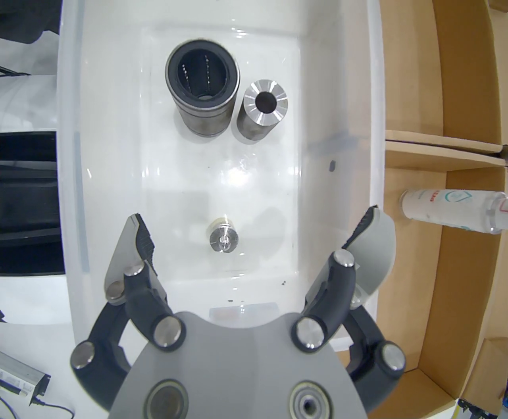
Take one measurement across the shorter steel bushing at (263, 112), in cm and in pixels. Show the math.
Actual size: about 3.7 cm
Edges: (244, 93), (276, 125)
Size in the image = sqrt((276 - 244)^2 + (125 - 93)^2) = 45 px
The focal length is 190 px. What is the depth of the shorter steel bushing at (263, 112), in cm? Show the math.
Depth = focal length * actual size / size in the image = 190 * 3.7 / 45 = 15.6 cm
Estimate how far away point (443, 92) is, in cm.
23.2
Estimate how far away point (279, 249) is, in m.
0.222
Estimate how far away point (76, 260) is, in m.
0.096
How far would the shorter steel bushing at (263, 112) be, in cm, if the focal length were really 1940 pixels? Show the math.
Depth = focal length * actual size / size in the image = 1940 * 3.7 / 45 = 159.5 cm
